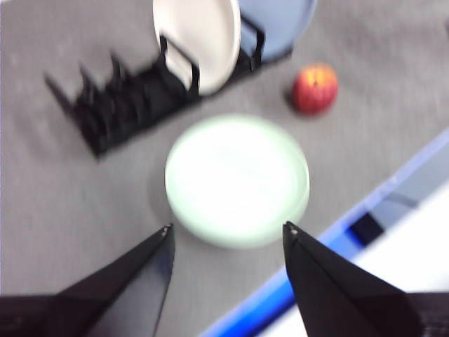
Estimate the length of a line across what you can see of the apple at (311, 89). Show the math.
True size: about 6.9 cm
Edges: (292, 89), (337, 89)
Size in the image = 337 - 292 = 45 px
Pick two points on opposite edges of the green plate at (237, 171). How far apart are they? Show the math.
True size: about 19.8 cm
Edges: (165, 181), (309, 181)
Size in the image = 309 - 165 = 144 px
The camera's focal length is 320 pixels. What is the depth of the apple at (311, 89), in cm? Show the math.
Distance = focal length * true size / size in the image = 320 * 6.9 / 45 = 49.1 cm
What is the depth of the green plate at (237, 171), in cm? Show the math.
Distance = focal length * true size / size in the image = 320 * 19.8 / 144 = 44.0 cm
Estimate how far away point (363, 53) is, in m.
0.606
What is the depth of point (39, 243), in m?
0.413
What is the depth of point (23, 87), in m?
0.540
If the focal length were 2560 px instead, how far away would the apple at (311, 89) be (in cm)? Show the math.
Distance = focal length * true size / size in the image = 2560 * 6.9 / 45 = 392.5 cm
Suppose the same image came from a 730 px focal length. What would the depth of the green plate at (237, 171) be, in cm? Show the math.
Distance = focal length * true size / size in the image = 730 * 19.8 / 144 = 100.4 cm
